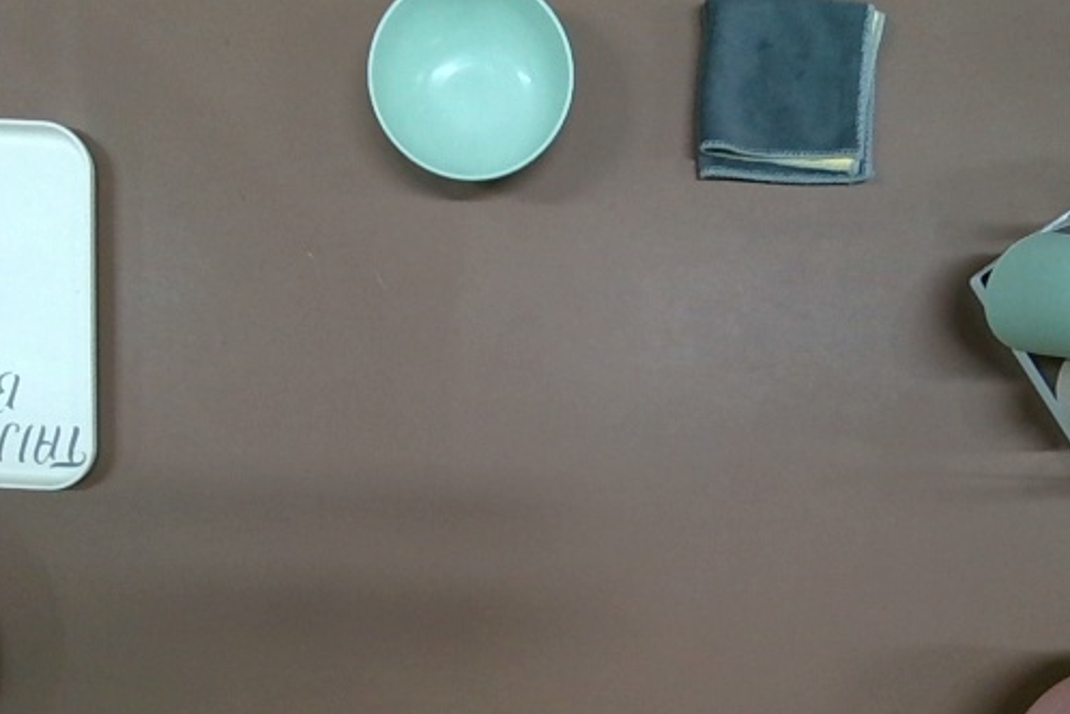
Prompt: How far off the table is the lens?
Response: 609 mm

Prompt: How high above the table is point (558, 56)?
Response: 32 mm

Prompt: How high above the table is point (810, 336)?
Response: 0 mm

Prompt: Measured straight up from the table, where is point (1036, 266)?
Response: 89 mm

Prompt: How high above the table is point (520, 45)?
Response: 18 mm

